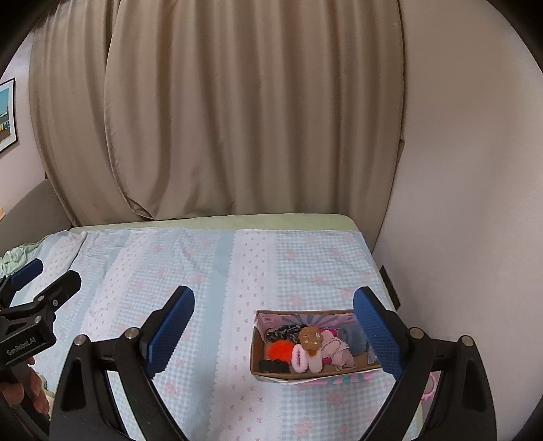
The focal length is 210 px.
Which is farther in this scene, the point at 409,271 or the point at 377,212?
the point at 377,212

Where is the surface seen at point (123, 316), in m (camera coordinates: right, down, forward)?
(-0.537, 0.303, 0.566)

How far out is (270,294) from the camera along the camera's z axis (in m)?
0.662

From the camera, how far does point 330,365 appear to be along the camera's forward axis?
448 mm

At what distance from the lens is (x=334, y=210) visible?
1.078m

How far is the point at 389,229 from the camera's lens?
886mm

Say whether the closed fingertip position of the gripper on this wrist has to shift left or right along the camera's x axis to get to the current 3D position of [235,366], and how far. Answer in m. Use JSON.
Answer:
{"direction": "left", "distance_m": 0.102}

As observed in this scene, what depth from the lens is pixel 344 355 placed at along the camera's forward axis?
41.3 cm

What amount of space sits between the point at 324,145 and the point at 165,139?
71.2 centimetres

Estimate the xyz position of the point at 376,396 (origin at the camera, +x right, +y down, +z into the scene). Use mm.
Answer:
(271, 425, 361)

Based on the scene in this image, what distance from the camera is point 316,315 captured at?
0.500 meters

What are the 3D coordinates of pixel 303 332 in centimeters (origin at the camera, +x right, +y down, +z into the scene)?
(7.8, 24.8, 46.8)

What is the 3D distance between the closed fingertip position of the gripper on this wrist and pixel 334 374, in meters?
0.386

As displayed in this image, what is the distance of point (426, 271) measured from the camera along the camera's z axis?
596 mm

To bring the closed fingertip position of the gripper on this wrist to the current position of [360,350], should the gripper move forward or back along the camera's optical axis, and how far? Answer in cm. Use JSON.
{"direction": "forward", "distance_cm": 30.7}

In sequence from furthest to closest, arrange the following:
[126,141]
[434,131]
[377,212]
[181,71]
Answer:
[377,212] > [126,141] > [181,71] > [434,131]

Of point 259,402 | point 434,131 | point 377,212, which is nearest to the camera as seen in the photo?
point 259,402

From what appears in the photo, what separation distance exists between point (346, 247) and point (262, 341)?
0.497 meters

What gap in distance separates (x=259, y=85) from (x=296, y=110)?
190mm

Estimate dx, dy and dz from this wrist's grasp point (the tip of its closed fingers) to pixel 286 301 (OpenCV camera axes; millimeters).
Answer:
(44, 183, 509)

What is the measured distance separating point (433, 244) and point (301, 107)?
0.743m

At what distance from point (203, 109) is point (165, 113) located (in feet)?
0.555

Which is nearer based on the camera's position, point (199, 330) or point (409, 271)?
point (199, 330)

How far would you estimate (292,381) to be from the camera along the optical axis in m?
0.371

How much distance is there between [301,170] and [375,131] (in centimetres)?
39.4

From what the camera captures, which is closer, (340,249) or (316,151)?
(340,249)

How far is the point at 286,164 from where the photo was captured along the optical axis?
35.23 inches
